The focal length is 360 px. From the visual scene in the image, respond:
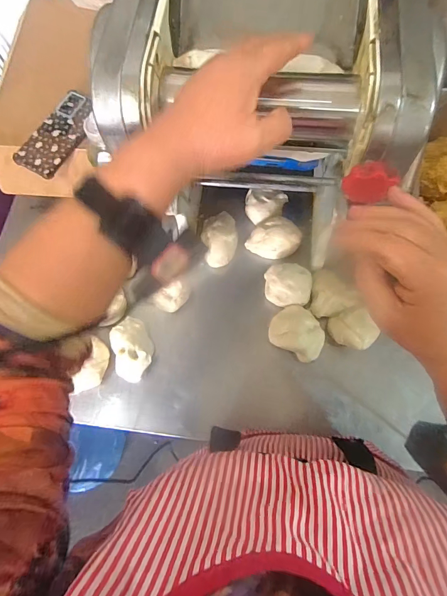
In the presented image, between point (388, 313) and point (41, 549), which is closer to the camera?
point (41, 549)

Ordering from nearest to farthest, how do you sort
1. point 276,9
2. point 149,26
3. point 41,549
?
point 41,549, point 149,26, point 276,9

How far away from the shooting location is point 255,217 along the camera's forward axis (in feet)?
2.033

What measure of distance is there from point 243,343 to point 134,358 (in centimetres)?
18.0

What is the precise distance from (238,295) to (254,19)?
0.385 m

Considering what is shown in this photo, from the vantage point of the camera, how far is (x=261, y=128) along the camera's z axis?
0.245 m

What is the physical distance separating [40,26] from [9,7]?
261 millimetres

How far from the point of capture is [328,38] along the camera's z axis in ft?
1.135

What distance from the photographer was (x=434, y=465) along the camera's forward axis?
27.9cm

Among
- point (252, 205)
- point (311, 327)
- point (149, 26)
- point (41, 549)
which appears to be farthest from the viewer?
point (252, 205)

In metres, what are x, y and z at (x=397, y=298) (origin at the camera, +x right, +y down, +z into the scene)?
(0.122, 0.000, 0.254)

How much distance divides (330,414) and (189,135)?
18.12 inches

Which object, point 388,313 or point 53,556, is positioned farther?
point 388,313

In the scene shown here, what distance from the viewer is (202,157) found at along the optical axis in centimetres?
24.8

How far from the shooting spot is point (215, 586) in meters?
0.200

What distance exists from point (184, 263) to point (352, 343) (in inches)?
13.55

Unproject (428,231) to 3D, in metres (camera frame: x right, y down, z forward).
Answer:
(0.146, -0.048, 0.254)

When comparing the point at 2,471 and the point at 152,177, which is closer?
the point at 2,471

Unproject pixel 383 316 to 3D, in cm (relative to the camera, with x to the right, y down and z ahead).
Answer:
(11.7, 1.3, 26.3)

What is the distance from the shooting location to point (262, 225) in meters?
0.611

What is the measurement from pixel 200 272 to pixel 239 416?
241mm

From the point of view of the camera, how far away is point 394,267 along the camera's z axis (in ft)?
0.793

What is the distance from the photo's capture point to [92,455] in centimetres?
106.0
